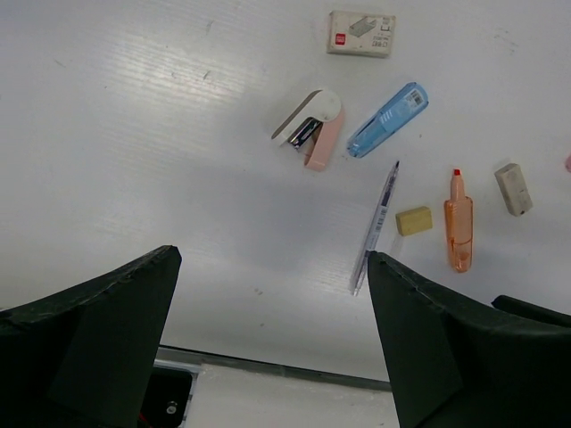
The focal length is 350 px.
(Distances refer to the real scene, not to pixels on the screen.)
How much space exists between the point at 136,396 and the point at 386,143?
0.970 ft

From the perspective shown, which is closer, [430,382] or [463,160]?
[430,382]

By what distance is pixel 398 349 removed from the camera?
0.355ft

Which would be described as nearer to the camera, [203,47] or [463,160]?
[203,47]

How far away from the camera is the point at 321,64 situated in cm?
30.7

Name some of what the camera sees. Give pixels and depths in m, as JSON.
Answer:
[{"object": "boxed eraser", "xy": [361, 33], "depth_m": 0.289}, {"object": "metal rail", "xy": [268, 369], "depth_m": 0.391}]

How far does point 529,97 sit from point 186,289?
1.275 ft

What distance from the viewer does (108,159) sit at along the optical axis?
307mm

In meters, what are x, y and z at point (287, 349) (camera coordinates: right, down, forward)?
(0.002, 0.147, 0.389)

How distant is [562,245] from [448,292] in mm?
402

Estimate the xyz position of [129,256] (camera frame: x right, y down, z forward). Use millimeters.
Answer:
(-150, 38, 335)

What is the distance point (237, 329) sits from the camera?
0.373 m

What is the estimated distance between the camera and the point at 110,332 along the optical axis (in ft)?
0.310

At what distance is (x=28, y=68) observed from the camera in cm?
27.9

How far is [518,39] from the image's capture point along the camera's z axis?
1.056 ft

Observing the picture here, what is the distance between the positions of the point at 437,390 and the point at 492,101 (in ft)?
1.116

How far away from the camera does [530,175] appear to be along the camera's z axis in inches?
14.31

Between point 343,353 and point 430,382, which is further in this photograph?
point 343,353
